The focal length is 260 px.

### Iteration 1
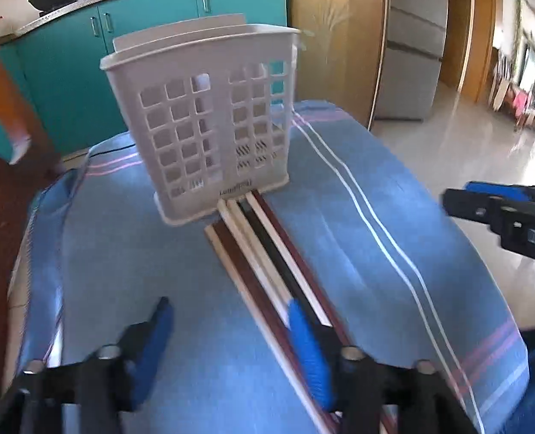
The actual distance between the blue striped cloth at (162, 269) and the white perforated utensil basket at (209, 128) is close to 0.11 m.
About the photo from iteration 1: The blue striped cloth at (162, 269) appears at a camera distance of 0.18 m.

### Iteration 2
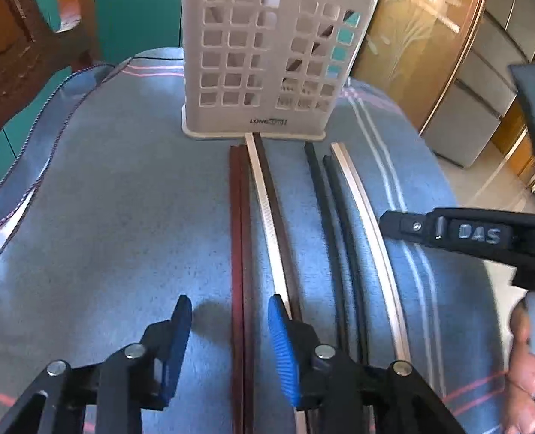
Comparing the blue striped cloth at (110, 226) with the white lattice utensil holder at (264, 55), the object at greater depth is the white lattice utensil holder.
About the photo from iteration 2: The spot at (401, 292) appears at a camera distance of 0.16 m.
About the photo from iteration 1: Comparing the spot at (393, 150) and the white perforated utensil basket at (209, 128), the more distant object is the spot at (393, 150).
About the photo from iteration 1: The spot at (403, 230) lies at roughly 0.20 m from the camera.
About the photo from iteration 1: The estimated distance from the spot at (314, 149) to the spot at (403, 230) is 0.13 m.
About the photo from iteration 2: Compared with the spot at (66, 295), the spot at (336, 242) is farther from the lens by 0.07 m.
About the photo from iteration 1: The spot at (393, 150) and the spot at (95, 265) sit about 1.35 m from each other.
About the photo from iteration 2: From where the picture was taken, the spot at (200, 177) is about 0.18 m away.
